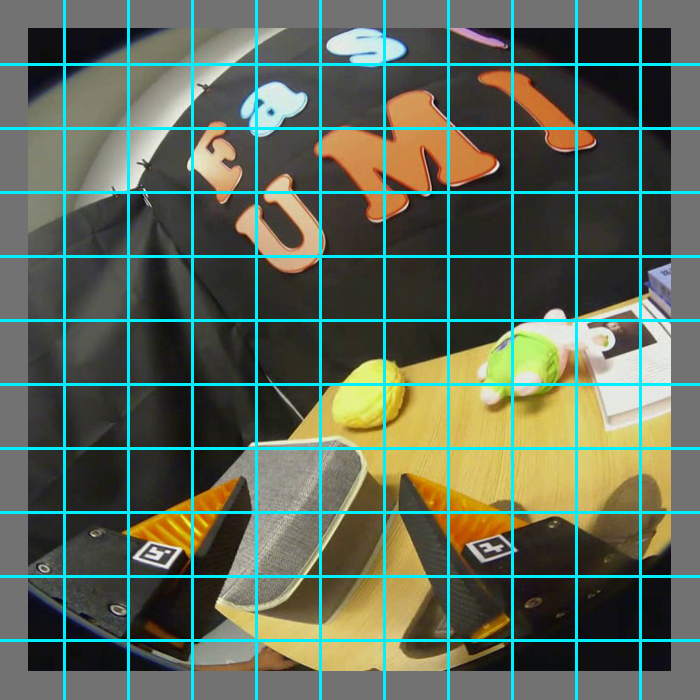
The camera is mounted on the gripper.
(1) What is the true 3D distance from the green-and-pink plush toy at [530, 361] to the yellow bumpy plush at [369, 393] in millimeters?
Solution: 315 mm.
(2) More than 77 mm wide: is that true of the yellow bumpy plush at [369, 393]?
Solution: Yes.
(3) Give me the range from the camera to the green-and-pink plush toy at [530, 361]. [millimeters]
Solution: 334 mm.
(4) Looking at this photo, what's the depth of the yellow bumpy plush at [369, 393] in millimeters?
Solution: 573 mm.
